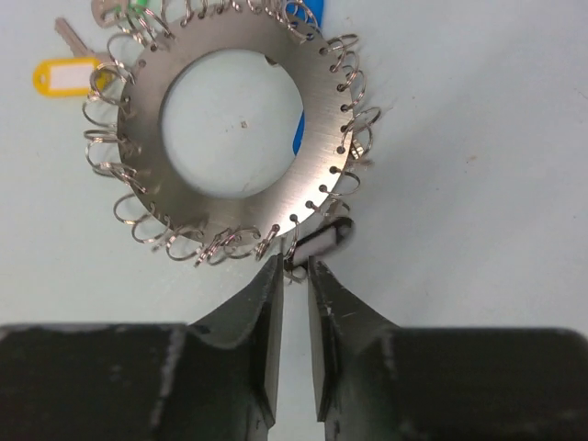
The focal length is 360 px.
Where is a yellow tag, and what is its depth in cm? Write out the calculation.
Position in the image: (64, 77)
Edge pixels: (65, 59), (67, 96)
Size in pixels = sqrt((67 - 65)^2 + (96 - 59)^2) = 37 px
Physical size: about 2.3 cm
Depth = focal length * physical size / size in pixels = 360 * 2.3 / 37 = 22.4 cm
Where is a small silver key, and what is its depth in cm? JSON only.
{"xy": [78, 48], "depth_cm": 22.4}
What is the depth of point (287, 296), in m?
0.215
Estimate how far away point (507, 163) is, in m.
0.212
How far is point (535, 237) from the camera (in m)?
0.209
